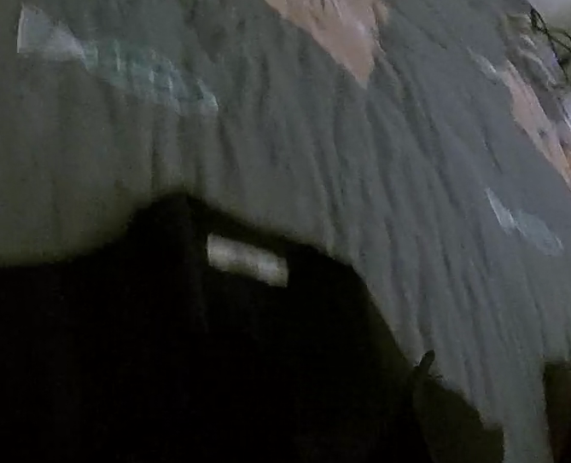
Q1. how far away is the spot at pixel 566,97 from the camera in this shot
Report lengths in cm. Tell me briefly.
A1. About 126.7 centimetres.

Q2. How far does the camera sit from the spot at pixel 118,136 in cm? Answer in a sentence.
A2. It's 41.4 centimetres away.

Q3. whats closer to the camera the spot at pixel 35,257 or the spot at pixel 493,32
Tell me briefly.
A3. The spot at pixel 35,257, I think.

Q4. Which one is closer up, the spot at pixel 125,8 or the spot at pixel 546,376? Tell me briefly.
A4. The spot at pixel 125,8.

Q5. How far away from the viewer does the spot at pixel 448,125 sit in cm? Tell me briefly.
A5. Around 73.0 centimetres.

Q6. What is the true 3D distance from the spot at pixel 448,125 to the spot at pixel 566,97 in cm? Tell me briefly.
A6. Around 70.1 centimetres.

